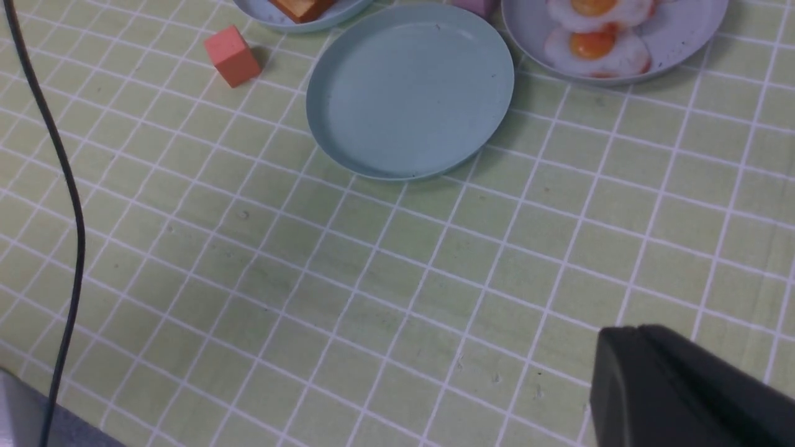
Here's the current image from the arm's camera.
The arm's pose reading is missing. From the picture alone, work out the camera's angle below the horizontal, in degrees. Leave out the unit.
62
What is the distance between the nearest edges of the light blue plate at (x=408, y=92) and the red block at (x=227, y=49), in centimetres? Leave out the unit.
6.5
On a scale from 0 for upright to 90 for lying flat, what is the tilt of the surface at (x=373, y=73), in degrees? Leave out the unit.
88
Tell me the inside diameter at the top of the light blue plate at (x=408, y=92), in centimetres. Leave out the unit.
17.5
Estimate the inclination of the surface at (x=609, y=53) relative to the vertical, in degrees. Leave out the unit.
87
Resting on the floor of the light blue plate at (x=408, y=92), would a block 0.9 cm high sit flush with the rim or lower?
yep
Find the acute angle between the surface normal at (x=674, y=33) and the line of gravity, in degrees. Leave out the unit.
1
